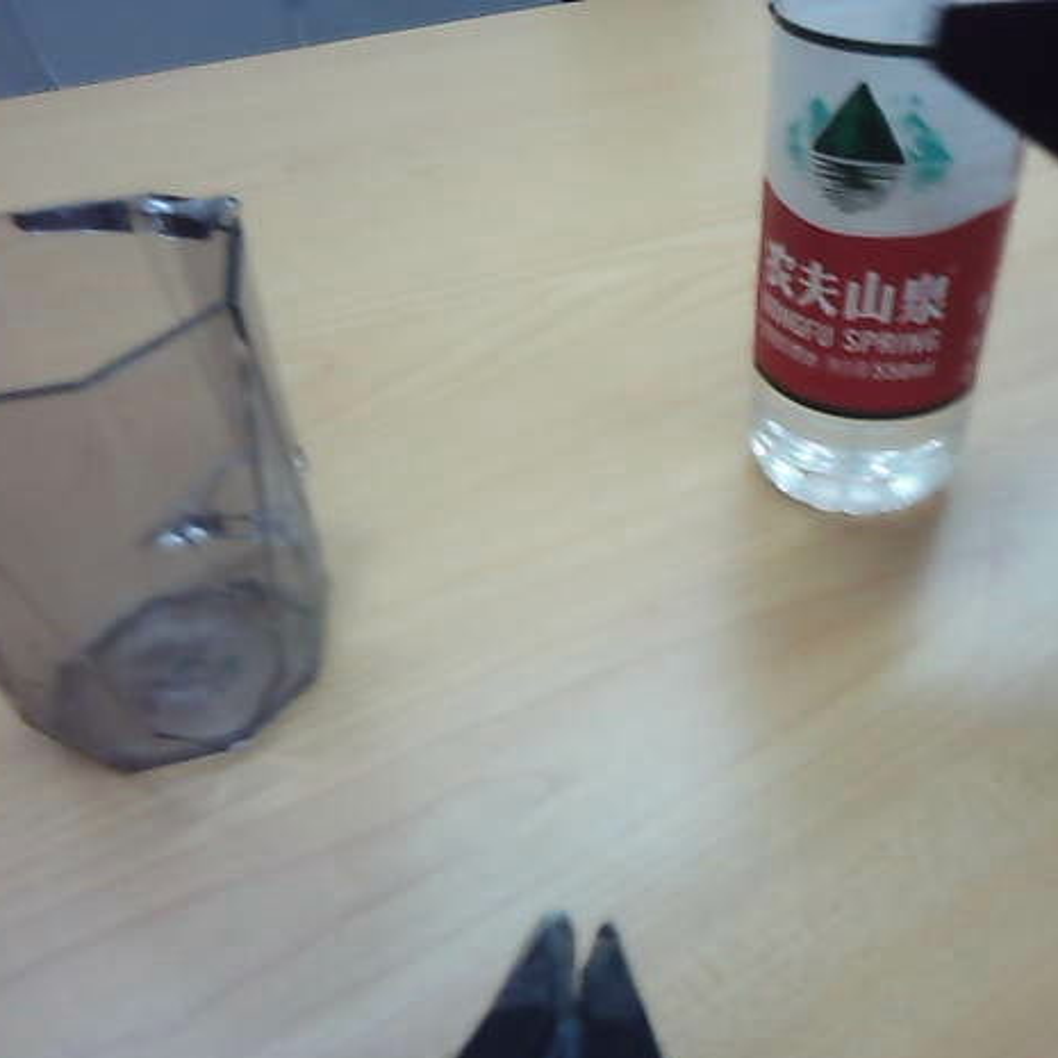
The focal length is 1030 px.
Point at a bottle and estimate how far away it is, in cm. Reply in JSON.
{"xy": [893, 169], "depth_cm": 22.8}
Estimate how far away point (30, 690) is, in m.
0.21
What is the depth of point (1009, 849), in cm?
21.8
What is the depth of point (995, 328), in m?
0.38
